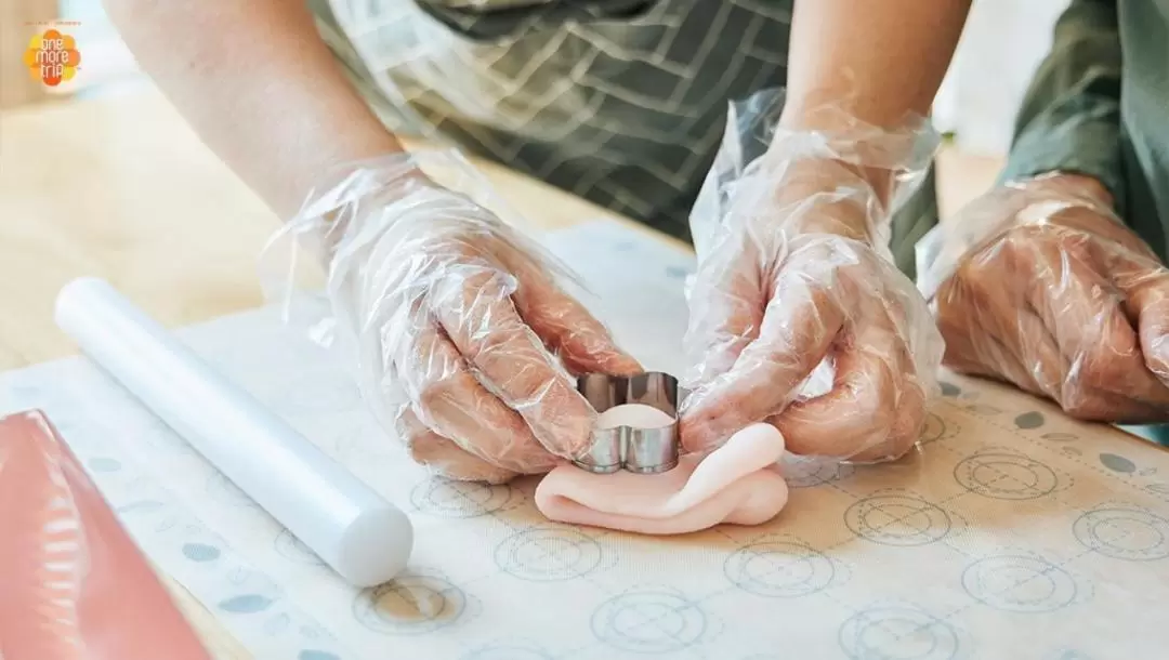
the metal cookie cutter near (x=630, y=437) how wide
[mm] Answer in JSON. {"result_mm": 38}
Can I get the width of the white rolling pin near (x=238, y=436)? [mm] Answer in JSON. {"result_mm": 30}
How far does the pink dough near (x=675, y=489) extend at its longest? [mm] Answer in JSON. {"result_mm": 96}
